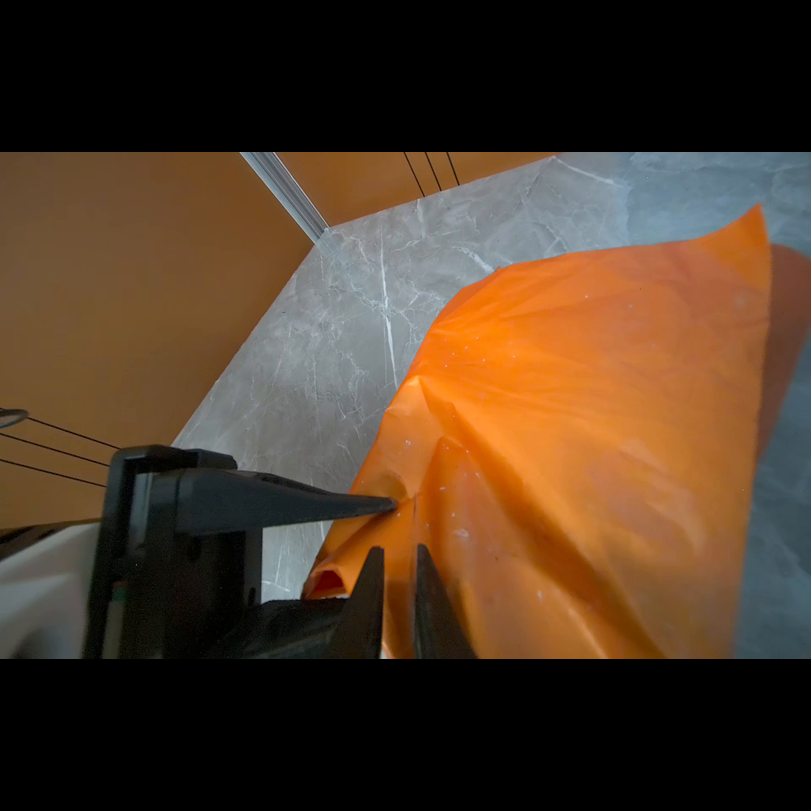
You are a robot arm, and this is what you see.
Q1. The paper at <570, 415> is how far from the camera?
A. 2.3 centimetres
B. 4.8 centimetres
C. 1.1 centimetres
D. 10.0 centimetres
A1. D. 10.0 centimetres

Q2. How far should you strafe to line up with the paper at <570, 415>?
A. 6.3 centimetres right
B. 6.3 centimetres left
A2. A. 6.3 centimetres right

